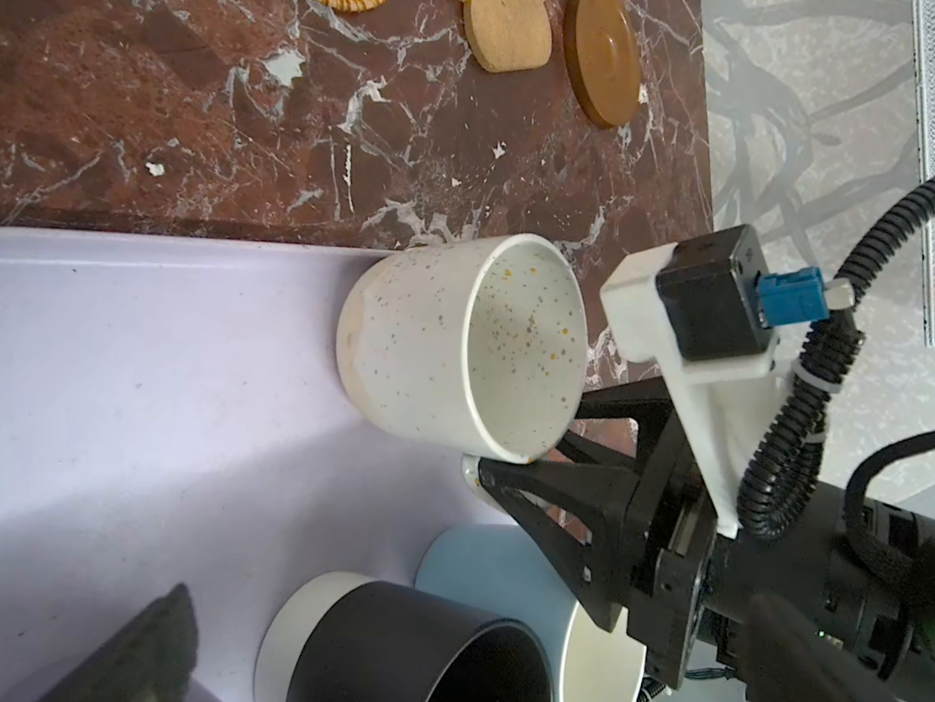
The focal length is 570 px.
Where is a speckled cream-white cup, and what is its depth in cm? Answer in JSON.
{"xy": [460, 339], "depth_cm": 21.3}
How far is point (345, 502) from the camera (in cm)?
28.1
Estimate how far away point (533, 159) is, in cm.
40.9
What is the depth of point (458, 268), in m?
0.229
